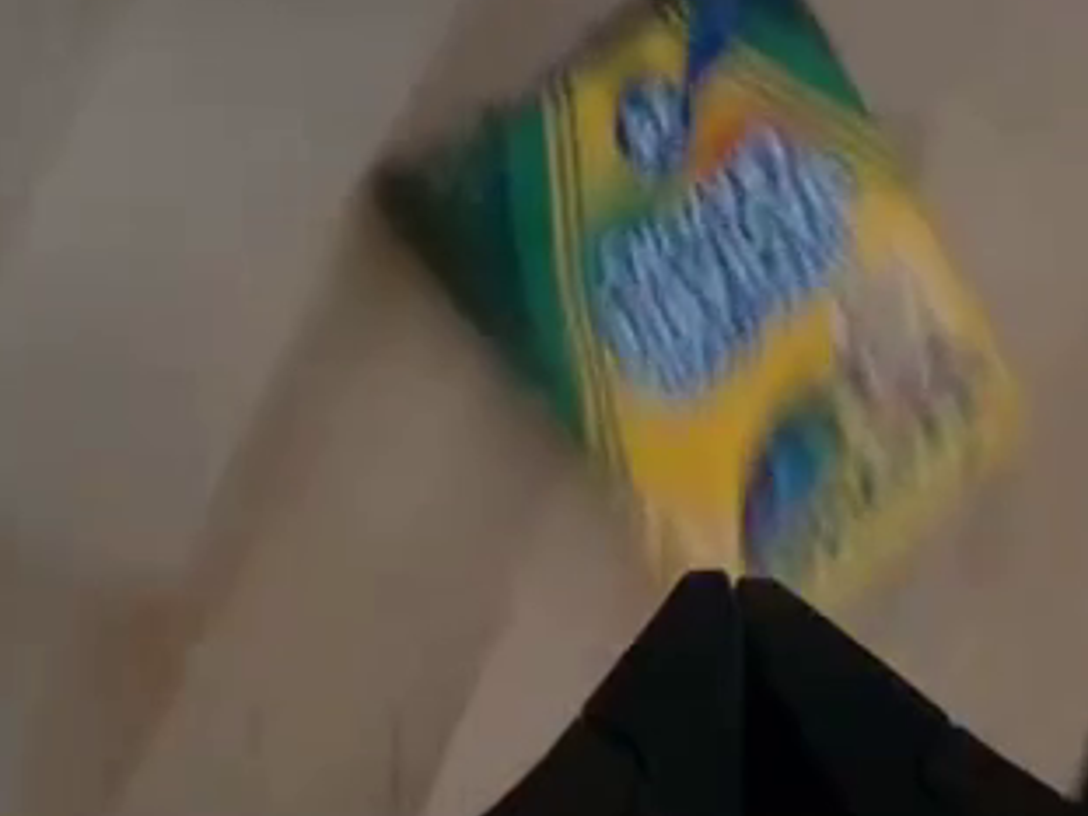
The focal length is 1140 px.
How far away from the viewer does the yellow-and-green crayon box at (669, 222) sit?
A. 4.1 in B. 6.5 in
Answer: B. 6.5 in
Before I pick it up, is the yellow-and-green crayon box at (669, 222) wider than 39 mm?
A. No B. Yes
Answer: B. Yes
